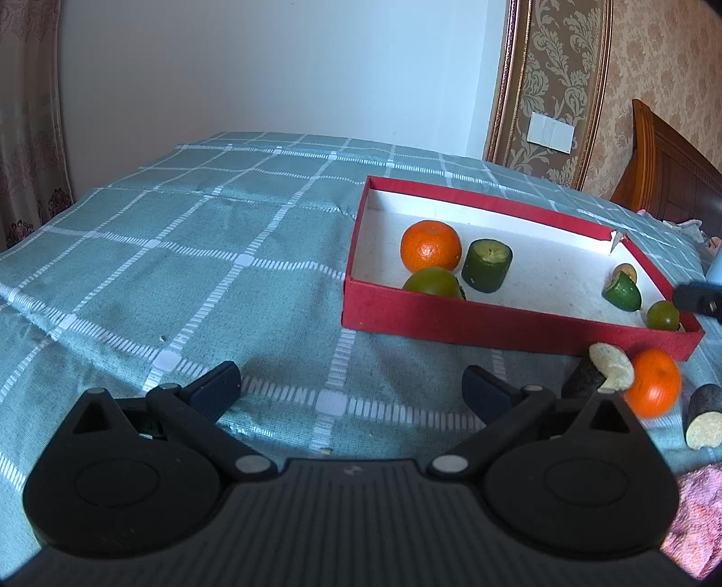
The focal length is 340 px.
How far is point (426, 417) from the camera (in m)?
0.146
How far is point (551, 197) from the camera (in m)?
0.497
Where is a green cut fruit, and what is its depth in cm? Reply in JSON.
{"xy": [622, 294], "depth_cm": 22.7}
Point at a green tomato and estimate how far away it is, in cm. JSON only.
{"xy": [432, 280], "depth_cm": 18.2}
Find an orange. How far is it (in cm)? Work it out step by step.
Position in the image: (429, 243)
Edge pixels: (400, 247), (460, 245)
Span in the image = sqrt((460 - 400)^2 + (247 - 245)^2) = 60 px
Physical span ≈ 4.2 cm
Depth = focal length * physical span / span in the image = 340 * 4.2 / 60 = 23.8 cm
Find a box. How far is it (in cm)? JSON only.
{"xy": [555, 280], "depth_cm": 26.2}
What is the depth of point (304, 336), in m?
0.183
